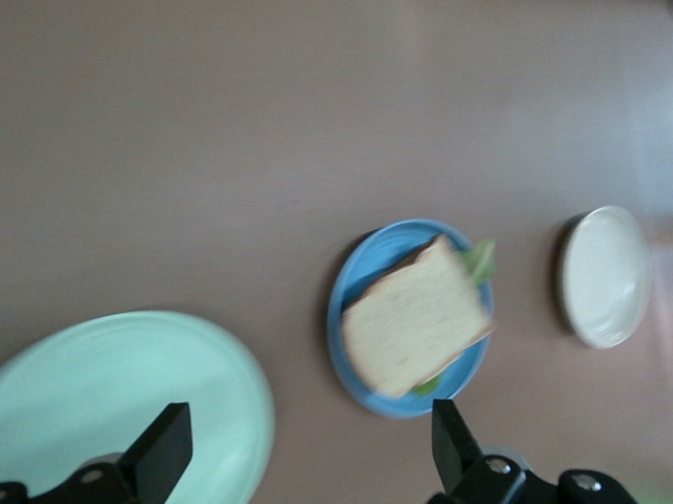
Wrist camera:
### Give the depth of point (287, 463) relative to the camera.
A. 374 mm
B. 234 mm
A

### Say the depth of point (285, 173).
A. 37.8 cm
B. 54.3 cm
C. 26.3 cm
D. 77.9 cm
A

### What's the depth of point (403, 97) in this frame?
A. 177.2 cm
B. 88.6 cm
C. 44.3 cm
C

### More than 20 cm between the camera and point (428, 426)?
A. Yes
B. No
A

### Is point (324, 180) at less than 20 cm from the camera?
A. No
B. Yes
A

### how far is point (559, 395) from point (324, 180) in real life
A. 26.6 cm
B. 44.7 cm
B

